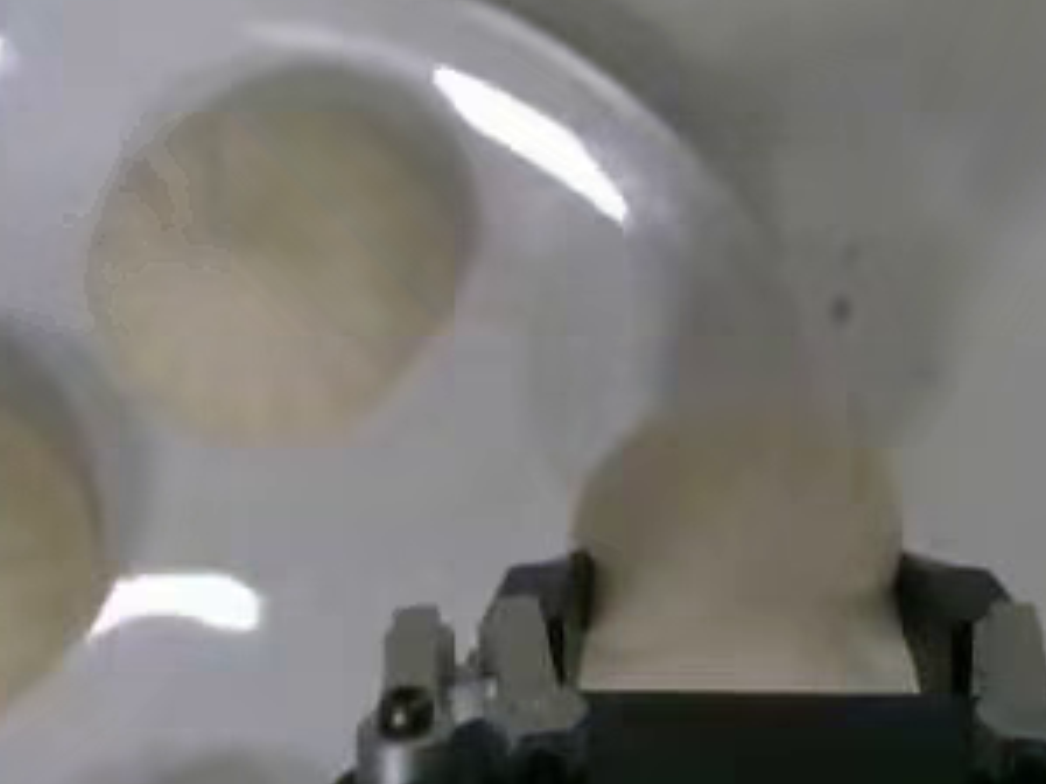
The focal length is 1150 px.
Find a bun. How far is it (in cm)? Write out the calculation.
Position in the image: (746, 509)
Edges: (575, 542), (900, 542)
Size in the image = 900 - 575 = 325 px
Real size ≈ 6.7 cm
Depth = focal length × real size / size in the image = 1150 × 6.7 / 325 = 23.7 cm
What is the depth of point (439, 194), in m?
0.29
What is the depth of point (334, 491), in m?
0.29
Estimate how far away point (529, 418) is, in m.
0.30
